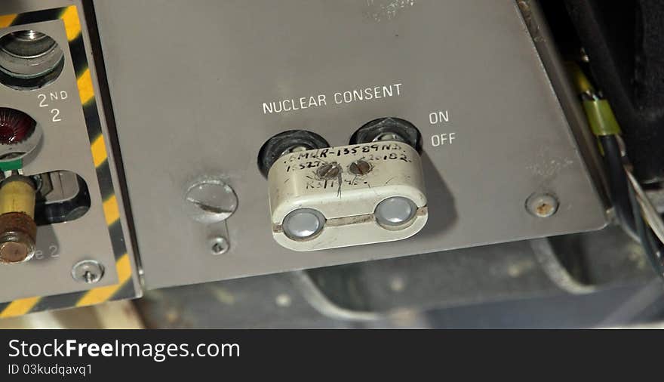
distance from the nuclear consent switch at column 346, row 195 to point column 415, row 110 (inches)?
about 1.6in
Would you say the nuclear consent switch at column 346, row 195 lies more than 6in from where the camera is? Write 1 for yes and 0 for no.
1
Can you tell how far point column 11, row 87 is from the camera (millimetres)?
about 359mm
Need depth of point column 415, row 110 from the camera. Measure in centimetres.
about 36.9cm
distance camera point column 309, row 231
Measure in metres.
about 0.350m
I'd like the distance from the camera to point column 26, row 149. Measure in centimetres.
about 37.1cm
